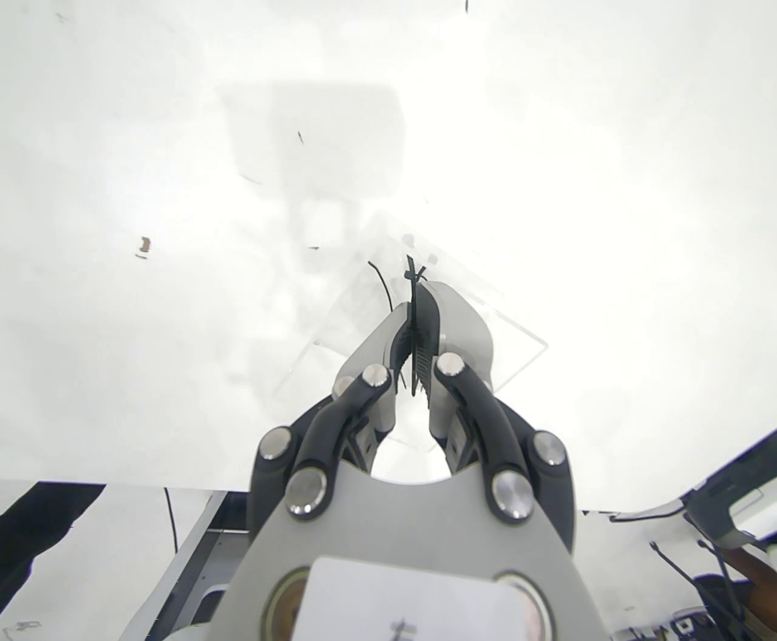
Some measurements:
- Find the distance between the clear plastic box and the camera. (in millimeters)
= 150
